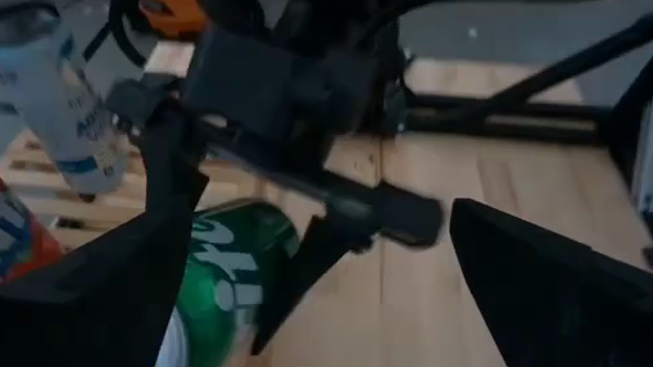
Input: Which of the green aluminium can @ (x=244, y=234) or the slim can @ (x=22, y=35) could the wrist camera touch with a shorter straight move?
Output: the green aluminium can
Input: In a re-render with exponential distance fog, which would show weaker contrast, the slim can @ (x=22, y=35) or the green aluminium can @ (x=244, y=234)?
Output: the slim can
Input: A pointer held at the slim can @ (x=22, y=35) should indicate the green aluminium can @ (x=244, y=234). Which way in the image does it aim horizontally, left or right?
Output: right
Input: Dragging a cursor across the photo from the right edge to the left edge, which would it pass first, the green aluminium can @ (x=244, y=234) or the slim can @ (x=22, y=35)?
Output: the green aluminium can
